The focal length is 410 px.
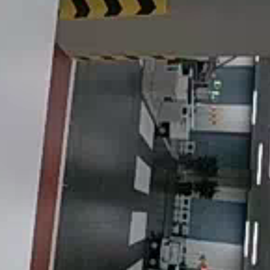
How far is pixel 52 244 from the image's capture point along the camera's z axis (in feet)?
10.200

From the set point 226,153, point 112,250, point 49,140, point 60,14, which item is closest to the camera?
point 60,14

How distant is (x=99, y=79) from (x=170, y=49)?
146.2 cm

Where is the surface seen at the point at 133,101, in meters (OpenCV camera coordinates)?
(-0.055, -0.504, 6.270)

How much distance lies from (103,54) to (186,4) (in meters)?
0.907

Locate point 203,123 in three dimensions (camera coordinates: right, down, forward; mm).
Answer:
(1814, -295, 11770)

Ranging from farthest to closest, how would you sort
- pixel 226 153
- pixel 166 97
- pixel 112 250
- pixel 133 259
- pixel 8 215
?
pixel 226 153 → pixel 166 97 → pixel 133 259 → pixel 112 250 → pixel 8 215

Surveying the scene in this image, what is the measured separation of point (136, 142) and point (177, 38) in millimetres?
4096

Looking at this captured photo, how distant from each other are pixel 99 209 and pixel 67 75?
1.907 m

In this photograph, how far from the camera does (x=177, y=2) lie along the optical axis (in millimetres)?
2317

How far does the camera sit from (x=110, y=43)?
9.400 ft

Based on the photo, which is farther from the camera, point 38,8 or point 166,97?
point 166,97

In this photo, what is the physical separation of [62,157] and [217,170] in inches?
350.91

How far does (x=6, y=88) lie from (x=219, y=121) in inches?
450.48

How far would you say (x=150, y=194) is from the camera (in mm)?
8638

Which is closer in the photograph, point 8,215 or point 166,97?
point 8,215

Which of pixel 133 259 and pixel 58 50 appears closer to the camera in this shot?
pixel 58 50

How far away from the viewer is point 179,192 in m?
12.262

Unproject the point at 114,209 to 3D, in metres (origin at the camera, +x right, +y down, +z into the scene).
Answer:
(-0.285, 0.992, 5.410)

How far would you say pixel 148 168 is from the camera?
8.208m

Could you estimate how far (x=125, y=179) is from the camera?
6075mm

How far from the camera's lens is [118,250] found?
18.869 ft

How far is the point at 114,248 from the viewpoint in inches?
218.48
